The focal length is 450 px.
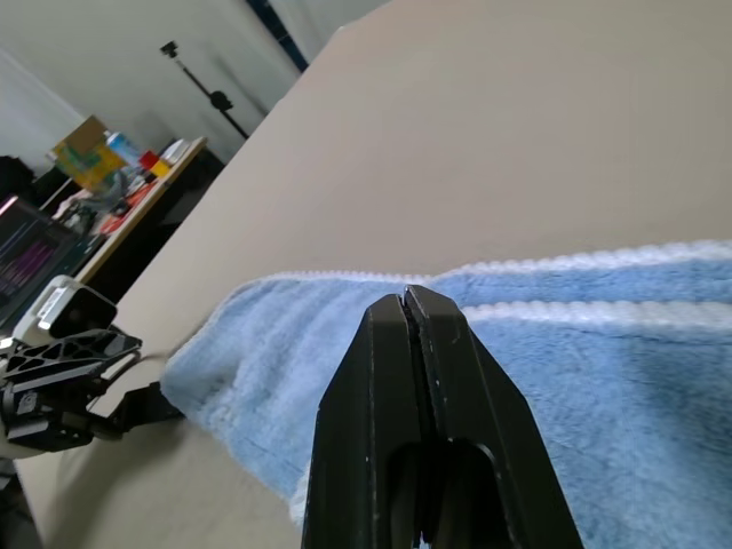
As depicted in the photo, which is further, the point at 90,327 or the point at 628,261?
the point at 90,327

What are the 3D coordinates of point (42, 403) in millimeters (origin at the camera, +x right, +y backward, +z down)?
(-184, -260, 75)

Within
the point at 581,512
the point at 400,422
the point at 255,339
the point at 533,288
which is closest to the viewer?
the point at 400,422

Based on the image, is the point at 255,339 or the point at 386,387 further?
the point at 255,339

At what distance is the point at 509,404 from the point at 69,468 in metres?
0.433

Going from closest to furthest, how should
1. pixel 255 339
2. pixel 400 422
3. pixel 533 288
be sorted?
pixel 400 422 < pixel 533 288 < pixel 255 339

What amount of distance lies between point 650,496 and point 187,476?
245 millimetres

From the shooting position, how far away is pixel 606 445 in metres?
0.124

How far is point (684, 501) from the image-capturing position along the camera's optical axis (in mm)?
109

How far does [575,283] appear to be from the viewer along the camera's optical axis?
164 mm

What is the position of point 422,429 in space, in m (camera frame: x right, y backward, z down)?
(0.008, -0.060, 0.021)

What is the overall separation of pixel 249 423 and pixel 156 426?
0.139 m

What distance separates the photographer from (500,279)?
187mm

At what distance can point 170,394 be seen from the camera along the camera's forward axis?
0.955 feet

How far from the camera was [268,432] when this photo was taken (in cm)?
22.2

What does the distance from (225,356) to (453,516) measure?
0.241m

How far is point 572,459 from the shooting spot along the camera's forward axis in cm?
12.7

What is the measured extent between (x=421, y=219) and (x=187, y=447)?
0.207 metres

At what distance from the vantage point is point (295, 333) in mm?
257

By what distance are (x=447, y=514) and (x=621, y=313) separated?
108 mm

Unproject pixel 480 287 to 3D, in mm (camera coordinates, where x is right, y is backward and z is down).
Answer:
(50, -191, 6)

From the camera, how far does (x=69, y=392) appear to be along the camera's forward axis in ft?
0.913

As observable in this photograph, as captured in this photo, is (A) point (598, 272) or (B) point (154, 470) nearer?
(A) point (598, 272)
